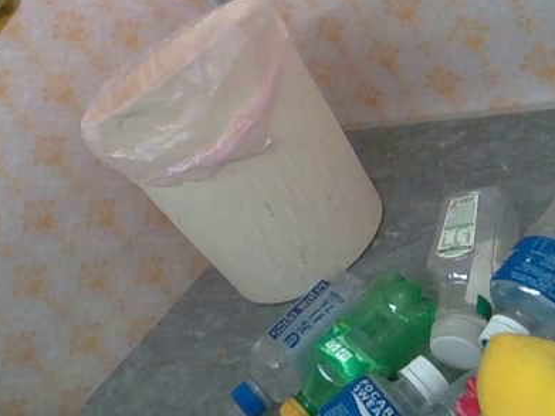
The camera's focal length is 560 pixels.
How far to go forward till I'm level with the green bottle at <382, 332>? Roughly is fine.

0.27m.

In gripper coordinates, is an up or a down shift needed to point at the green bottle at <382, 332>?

Down.

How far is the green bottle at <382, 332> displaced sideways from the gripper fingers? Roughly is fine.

Right 0.15m.

